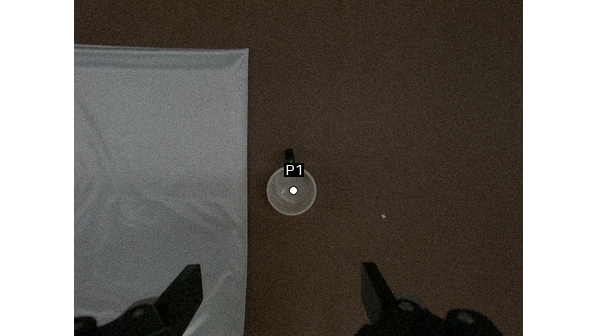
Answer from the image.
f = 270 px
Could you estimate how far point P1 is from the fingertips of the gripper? 44.2 cm
